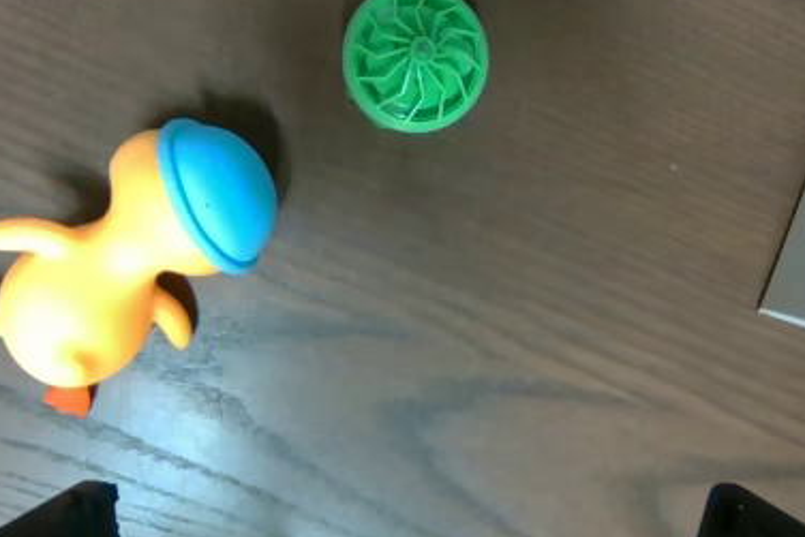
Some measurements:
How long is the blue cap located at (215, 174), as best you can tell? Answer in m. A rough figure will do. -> 0.05 metres
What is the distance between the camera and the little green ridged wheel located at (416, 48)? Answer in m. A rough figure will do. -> 0.24 metres
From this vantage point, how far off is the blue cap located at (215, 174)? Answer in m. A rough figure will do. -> 0.22 metres
